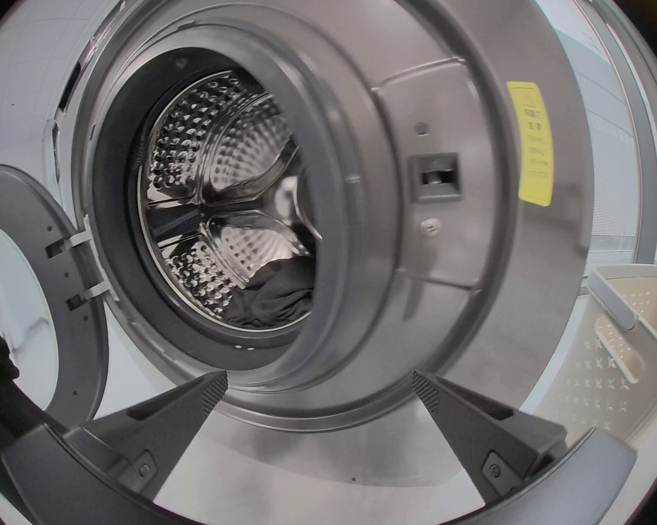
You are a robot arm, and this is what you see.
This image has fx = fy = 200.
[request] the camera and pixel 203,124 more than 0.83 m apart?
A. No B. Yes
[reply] A
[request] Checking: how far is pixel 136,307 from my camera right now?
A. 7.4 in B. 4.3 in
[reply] A
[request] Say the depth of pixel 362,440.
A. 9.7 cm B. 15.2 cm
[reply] B
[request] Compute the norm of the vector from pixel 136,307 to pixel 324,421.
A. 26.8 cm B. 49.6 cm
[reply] A
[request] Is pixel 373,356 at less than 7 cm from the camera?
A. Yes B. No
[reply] B
